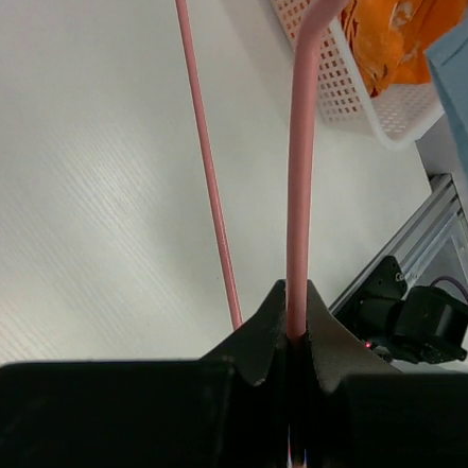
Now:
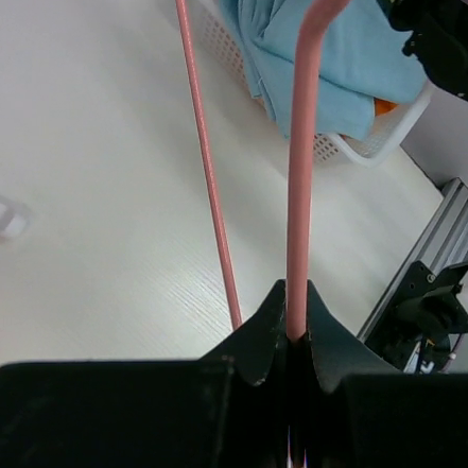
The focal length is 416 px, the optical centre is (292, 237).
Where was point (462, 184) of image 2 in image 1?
[451, 182]
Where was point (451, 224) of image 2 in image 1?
[430, 223]
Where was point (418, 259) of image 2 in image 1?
[392, 254]
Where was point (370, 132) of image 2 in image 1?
[393, 102]
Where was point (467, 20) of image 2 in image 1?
moved
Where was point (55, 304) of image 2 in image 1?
out of view
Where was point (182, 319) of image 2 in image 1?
[124, 278]
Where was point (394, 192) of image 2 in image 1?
[389, 175]
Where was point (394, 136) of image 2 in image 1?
[423, 120]
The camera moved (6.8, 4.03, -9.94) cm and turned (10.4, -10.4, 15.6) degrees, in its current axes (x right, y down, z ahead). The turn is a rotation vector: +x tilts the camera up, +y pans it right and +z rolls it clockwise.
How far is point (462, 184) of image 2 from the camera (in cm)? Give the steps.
Match in image 1: (451, 182)
Lens distortion: small
Without the rotation = (451, 182) rotated by (-10.4, 10.4, -15.6) degrees = (528, 201)
Shift in x = 528 - 462 = 66 px
Pixels from centre = 528 - 292 = 236 px
Depth = (focal length × move right - pixels from centre × move ahead) / shift = (416 × 6.8 - 236 × (-9.94)) / 66 = (2828.8 - (-2345.84)) / 66 = 5174.64 / 66 = 78.4 cm
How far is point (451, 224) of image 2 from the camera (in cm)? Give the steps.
Match in image 1: (430, 223)
Lens distortion: small
Without the rotation = (430, 223) rotated by (-10.4, 10.4, -15.6) degrees = (521, 249)
Shift in x = 521 - 451 = 70 px
Pixels from centre = 521 - 292 = 229 px
Depth = (focal length × move right - pixels from centre × move ahead) / shift = (416 × 6.8 - 229 × (-9.94)) / 70 = (2828.8 - (-2276.26)) / 70 = 5105.06 / 70 = 72.9 cm
